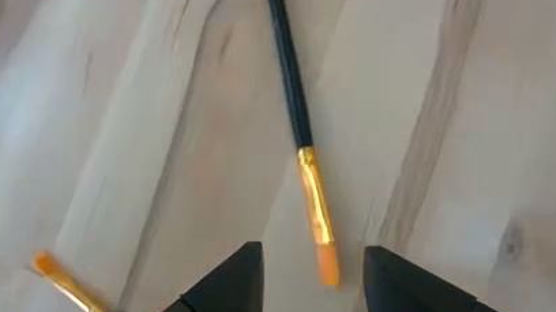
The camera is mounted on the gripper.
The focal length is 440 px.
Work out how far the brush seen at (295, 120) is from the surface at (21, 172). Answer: 129 millimeters
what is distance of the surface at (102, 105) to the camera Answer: 202 millimeters
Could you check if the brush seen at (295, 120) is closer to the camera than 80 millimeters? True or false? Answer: False
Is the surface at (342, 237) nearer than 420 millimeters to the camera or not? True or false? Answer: True
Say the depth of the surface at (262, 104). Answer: 190 millimeters
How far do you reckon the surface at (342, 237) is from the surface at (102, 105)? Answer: 122 millimeters
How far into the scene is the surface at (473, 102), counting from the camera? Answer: 178 millimeters
